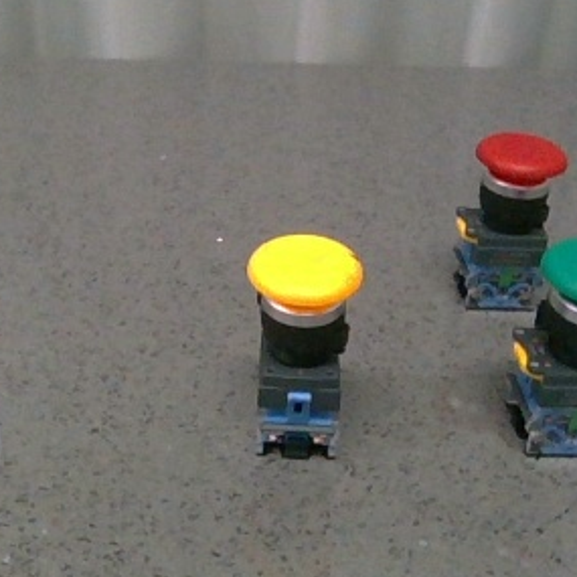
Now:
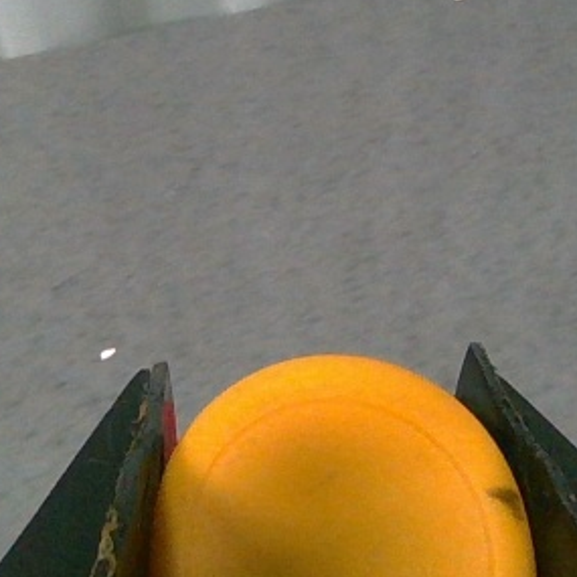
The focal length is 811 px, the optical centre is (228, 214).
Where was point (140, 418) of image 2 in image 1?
on the gripper
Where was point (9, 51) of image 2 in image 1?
[299, 58]
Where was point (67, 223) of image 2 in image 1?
[340, 138]
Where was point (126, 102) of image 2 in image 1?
[386, 94]
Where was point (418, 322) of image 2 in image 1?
out of view
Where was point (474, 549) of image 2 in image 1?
moved
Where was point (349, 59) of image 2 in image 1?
[564, 99]
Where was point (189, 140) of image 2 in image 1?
[435, 116]
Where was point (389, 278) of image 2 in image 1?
out of view
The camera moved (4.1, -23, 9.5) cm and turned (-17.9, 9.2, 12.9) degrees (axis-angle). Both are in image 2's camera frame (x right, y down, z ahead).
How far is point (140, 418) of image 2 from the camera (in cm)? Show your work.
In image 1: it moves with the camera, so can't triangulate
Depth by eye ≈ 8.5 cm
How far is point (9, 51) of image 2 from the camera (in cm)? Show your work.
In image 1: (299, 58)
Lens distortion: small
Corrected for the turn = (299, 58) rotated by (17.9, -9.2, -12.9) degrees = (97, -229)
Disparity in y = -229 - 51 = -280 px
Pixels from centre = -229 - 214 = -443 px
Depth = (focal length × move down - pixels from centre × move ahead) / disparity = (811 × (-23) - (-443) × 9.5) / (-280) = (-18653 - (-4208.5)) / (-280) = -14444.5 / (-280) = 51.6 cm
